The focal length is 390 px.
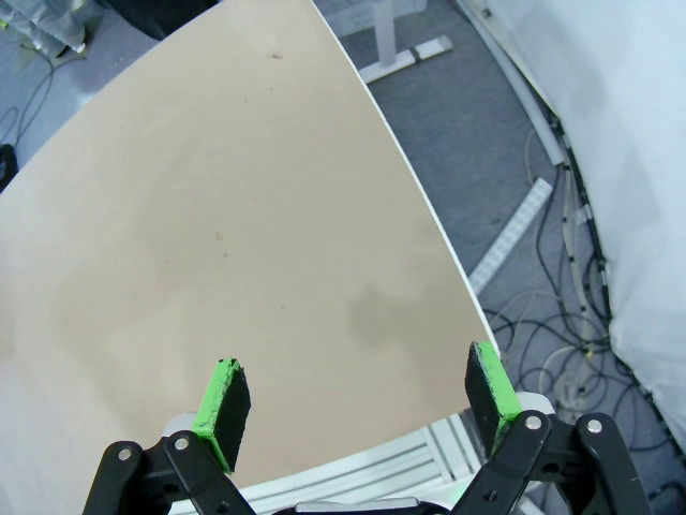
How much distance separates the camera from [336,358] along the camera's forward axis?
0.413 m

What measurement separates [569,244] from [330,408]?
999 millimetres

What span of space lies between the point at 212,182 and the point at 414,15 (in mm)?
1149

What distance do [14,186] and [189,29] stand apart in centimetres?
41.0

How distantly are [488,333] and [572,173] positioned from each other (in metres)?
0.956

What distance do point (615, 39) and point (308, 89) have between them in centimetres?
77.0

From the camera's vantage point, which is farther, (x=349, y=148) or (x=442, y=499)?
(x=442, y=499)

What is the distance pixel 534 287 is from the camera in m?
1.091

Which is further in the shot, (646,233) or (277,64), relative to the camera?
(646,233)

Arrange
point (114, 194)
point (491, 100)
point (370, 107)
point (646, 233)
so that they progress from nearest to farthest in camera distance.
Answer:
point (370, 107)
point (114, 194)
point (646, 233)
point (491, 100)

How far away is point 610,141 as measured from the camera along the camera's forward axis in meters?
0.818

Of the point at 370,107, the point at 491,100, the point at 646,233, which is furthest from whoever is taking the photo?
the point at 491,100

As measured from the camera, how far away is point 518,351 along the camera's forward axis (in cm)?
109.7

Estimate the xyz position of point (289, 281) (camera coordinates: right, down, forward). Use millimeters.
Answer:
(-59, 18, 420)

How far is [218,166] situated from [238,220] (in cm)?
7.1

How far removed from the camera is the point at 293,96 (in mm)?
419

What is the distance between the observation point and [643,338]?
0.927 metres

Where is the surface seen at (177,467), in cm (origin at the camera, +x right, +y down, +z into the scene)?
(-4.1, 5.0, 8.0)

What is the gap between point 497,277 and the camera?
43.63 inches

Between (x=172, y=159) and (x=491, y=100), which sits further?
(x=491, y=100)

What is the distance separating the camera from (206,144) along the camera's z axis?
434mm

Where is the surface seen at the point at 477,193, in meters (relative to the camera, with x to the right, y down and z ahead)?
(0.411, -0.219, 1.133)

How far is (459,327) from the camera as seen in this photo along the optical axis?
0.396m
